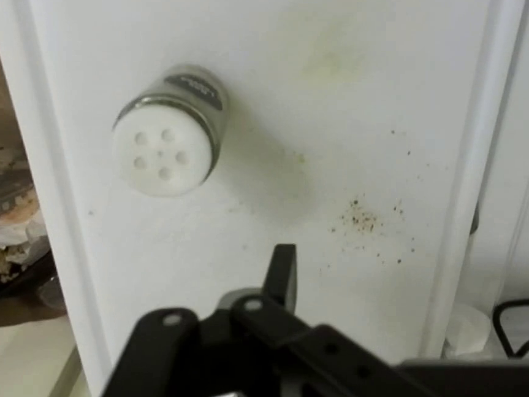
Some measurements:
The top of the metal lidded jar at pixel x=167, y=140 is 3.6 inches above the countertop.
